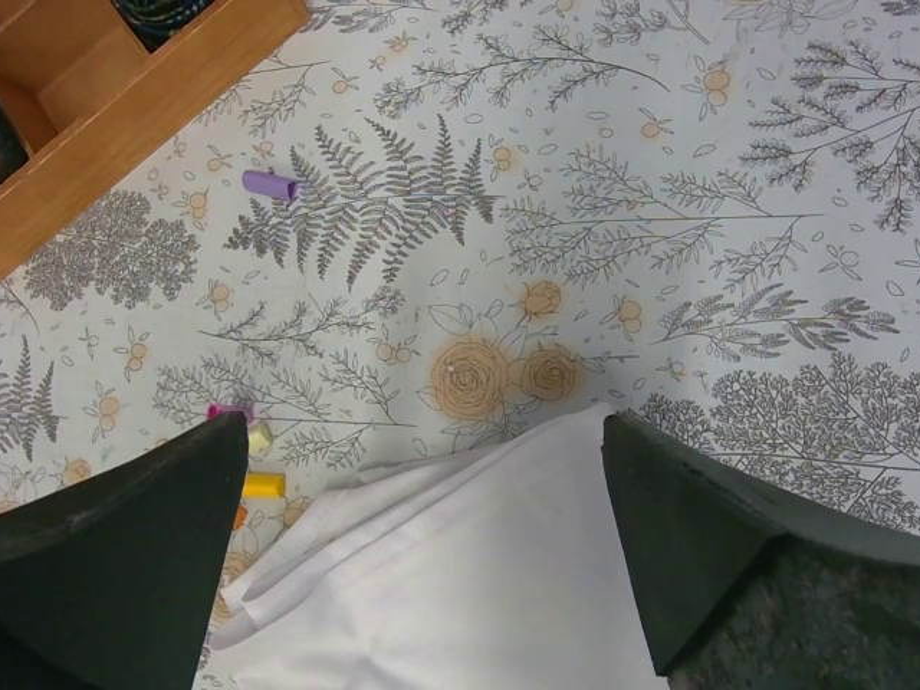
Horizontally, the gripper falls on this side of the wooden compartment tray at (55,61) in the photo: right
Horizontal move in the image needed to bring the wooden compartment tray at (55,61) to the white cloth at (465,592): right.
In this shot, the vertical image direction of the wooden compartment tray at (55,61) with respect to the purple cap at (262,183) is up.
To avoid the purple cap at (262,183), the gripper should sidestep right.
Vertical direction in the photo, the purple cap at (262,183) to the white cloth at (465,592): down.
